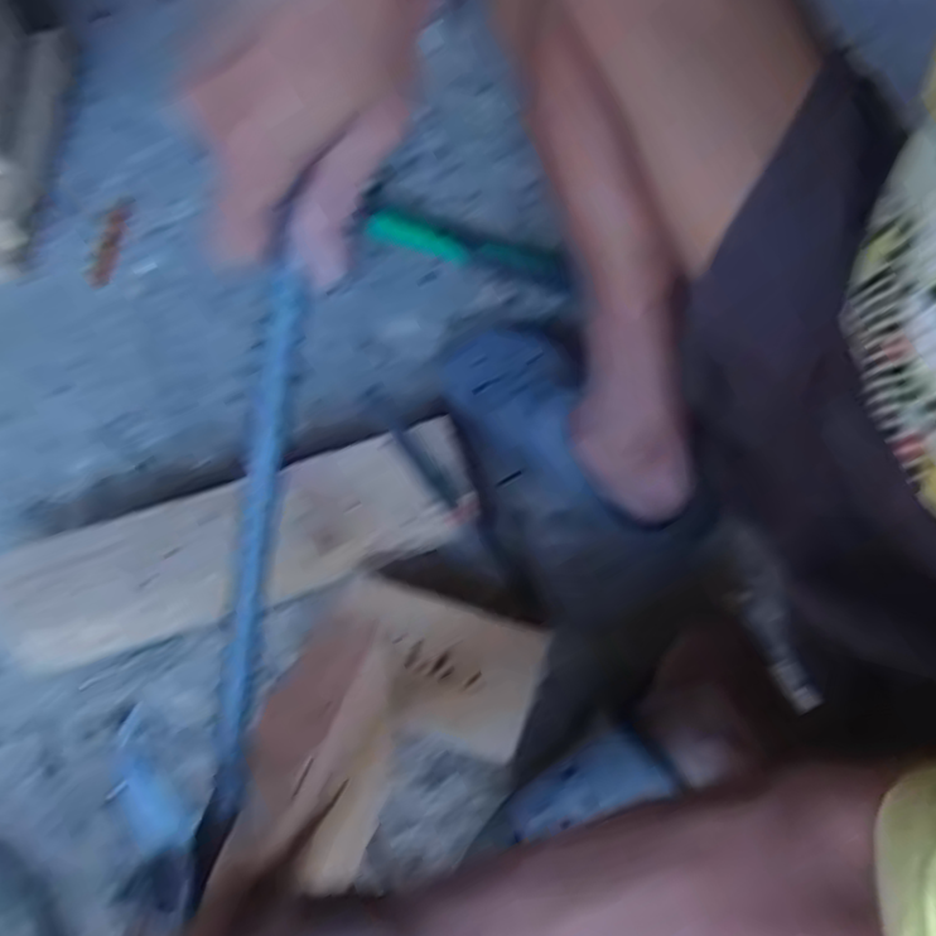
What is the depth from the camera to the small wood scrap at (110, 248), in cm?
87.8
